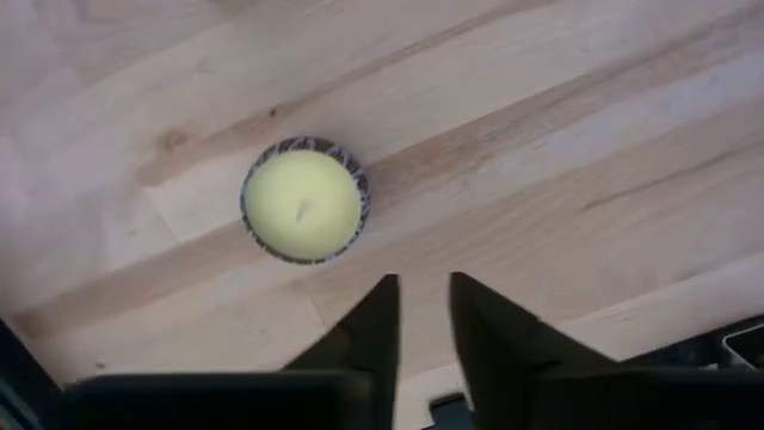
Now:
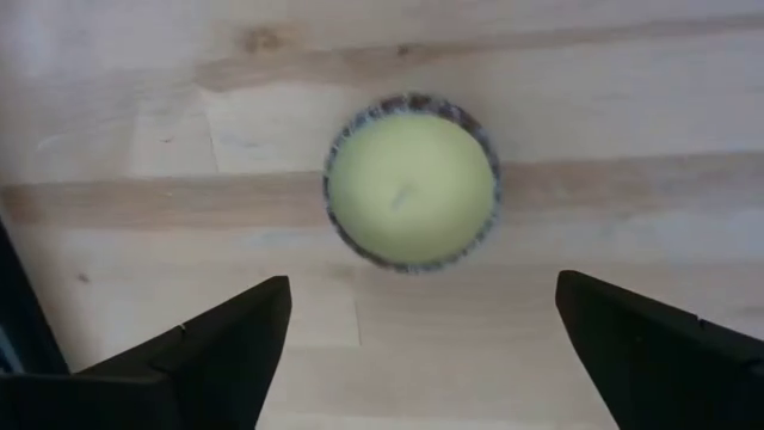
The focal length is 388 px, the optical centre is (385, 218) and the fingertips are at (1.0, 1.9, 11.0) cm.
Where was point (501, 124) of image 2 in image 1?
[361, 137]
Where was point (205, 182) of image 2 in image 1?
[170, 253]
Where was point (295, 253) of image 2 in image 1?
[256, 284]
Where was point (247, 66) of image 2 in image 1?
[170, 160]
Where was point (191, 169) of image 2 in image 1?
[157, 247]
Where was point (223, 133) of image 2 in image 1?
[170, 213]
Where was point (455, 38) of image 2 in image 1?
[304, 91]
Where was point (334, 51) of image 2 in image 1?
[227, 129]
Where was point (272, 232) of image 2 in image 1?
[233, 274]
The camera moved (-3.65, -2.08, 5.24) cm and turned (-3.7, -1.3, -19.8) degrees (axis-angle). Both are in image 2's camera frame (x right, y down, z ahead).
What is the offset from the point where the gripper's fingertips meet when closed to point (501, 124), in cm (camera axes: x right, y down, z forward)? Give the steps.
Match in image 1: (361, 137)
Lens distortion: small
With the camera's turn undone = (361, 137) rotated by (3.7, 1.3, 19.8) degrees = (403, 109)
Disparity in x = 403 − 501 = -98 px
Pixels from centre = 403 − 385 = 18 px
Depth = (focal length × move right − pixels from centre × move ahead) / disparity = (388 × (-3.65) − 18 × 5.24) / (-98) = (-1416.2 − 94.32) / (-98) = -1510.52 / (-98) = 15.4 cm
Right of the camera = (x − centre x) × depth / focal length = (501 − 385) × 15.4 / 388 = 4.6 cm
Down from the camera = (y − centre y) × depth / focal length = (124 − 218) × 15.4 / 388 = -3.7 cm
Offset = (right, down, depth) − fingertips = (4.6, -3.7, 15.4) − (1.0, 1.9, 11.0) = (3.6, -5.6, 4.4) cm
Between the fingers? no
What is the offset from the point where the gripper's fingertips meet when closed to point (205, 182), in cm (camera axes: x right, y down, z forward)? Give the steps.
Match in image 1: (170, 253)
Lens distortion: small
With the camera's turn undone = (170, 253) rotated by (3.7, 1.3, 19.8) degrees = (186, 156)
Disparity in y = 156 − 182 = -26 px
Pixels from centre = 156 − 218 = -62 px
Depth = (focal length × move down − pixels from centre × move ahead) / disparity = (388 × (-2.08) − (-62) × 5.24) / (-26) = (-807.04 − (-324.88)) / (-26) = -482.16 / (-26) = 18.5 cm
Right of the camera = (x − centre x) × depth / focal length = (205 − 385) × 18.5 / 388 = -8.6 cm
Down from the camera = (y − centre y) × depth / focal length = (182 − 218) × 18.5 / 388 = -1.7 cm
Offset = (right, down, depth) − fingertips = (-8.6, -1.7, 18.5) − (1.0, 1.9, 11.0) = (-9.6, -3.6, 7.5) cm
Between the fingers? no
